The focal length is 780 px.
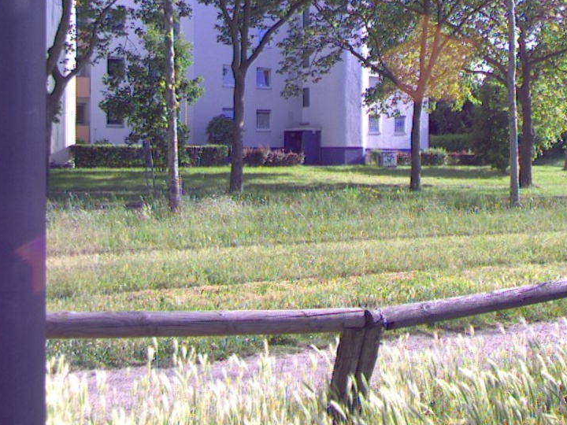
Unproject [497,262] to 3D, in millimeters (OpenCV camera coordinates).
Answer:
(2514, 559, 9192)

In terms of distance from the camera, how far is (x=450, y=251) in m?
10.1

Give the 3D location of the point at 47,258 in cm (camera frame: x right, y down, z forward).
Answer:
(-272, 50, 902)

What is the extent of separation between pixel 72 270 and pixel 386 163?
3866cm

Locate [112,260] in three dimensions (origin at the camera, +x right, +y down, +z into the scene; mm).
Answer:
(-1872, 500, 8568)

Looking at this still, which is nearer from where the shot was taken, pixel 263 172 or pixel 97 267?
pixel 97 267

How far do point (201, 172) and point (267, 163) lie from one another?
7527 millimetres

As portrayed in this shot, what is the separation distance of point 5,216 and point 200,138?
31456 mm

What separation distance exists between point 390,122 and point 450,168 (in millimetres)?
14789

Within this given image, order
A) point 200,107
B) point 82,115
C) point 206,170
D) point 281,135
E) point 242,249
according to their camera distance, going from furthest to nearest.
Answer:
point 281,135 → point 200,107 → point 82,115 → point 206,170 → point 242,249

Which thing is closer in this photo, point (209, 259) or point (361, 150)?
point (209, 259)

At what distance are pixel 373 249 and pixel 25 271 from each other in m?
4.24

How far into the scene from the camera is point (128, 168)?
34.4 m

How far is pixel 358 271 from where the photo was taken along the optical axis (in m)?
8.43

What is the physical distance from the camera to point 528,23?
30.9 m

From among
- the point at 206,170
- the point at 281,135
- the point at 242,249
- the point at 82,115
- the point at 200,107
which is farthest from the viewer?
the point at 281,135

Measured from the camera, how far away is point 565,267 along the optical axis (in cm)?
894

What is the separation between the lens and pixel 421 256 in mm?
9756

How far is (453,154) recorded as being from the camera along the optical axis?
56.7m

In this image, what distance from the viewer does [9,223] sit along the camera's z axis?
1129 centimetres

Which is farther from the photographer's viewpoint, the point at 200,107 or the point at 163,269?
the point at 200,107

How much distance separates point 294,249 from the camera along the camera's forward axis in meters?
9.45

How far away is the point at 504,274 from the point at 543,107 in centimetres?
3548
